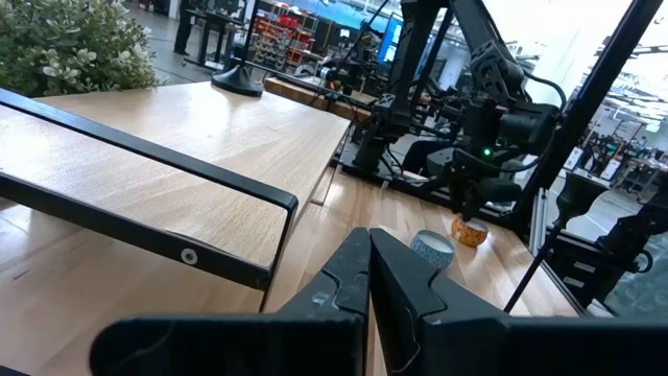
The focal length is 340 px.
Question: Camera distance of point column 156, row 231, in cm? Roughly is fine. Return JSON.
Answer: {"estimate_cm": 16}

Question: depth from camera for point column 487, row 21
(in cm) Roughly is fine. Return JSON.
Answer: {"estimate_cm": 53}

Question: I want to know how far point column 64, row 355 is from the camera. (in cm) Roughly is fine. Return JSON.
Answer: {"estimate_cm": 21}

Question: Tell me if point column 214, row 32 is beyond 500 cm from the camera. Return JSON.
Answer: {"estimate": false}

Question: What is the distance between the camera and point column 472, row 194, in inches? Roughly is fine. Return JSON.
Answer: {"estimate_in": 22}

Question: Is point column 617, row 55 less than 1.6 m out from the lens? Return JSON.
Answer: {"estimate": true}

